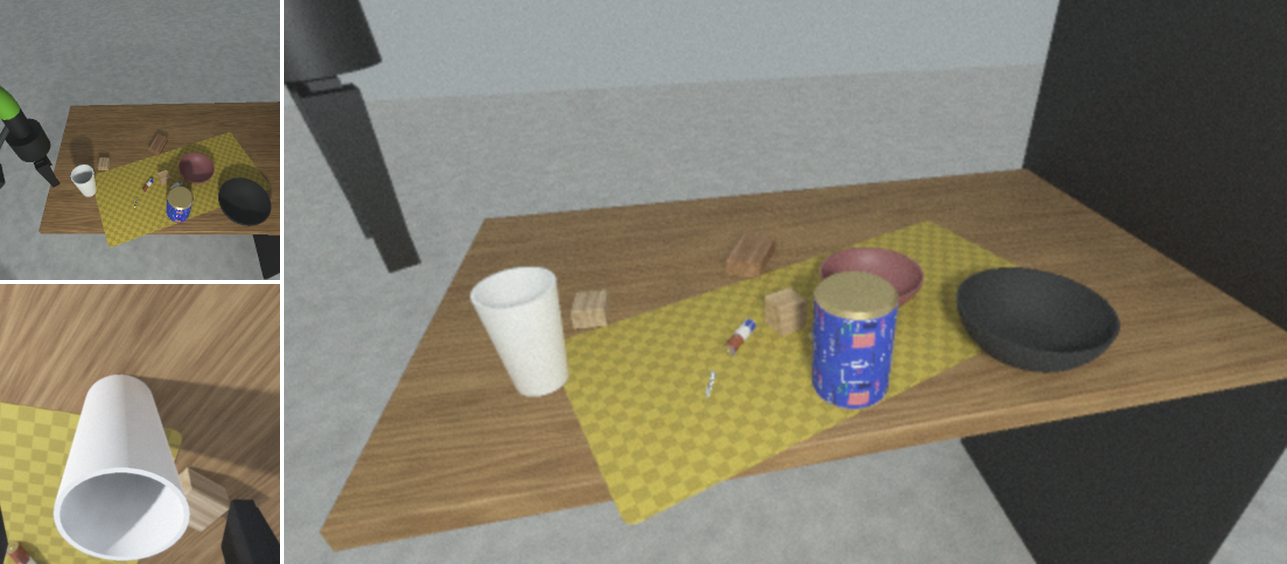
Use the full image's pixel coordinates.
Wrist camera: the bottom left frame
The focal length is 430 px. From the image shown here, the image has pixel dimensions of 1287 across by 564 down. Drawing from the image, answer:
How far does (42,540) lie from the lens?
401mm

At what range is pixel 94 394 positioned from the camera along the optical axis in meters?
0.285

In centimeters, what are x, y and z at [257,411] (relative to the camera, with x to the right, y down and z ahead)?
(8.5, -0.9, 32.4)

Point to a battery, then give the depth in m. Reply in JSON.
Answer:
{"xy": [24, 562], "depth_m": 0.399}

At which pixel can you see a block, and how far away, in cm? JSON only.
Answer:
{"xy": [203, 499], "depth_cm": 34.1}

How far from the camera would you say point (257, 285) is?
0.269 metres

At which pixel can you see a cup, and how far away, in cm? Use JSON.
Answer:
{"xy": [120, 498], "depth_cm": 27.6}

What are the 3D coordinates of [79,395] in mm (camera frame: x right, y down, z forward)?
(-44, -21, 308)

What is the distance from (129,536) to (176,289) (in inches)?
6.02

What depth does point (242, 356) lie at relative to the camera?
0.974ft

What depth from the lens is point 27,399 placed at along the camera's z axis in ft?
1.011

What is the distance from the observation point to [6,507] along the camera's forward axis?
1.223 ft

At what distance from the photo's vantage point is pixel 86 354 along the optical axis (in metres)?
0.289

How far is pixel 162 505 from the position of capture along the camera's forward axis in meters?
0.258
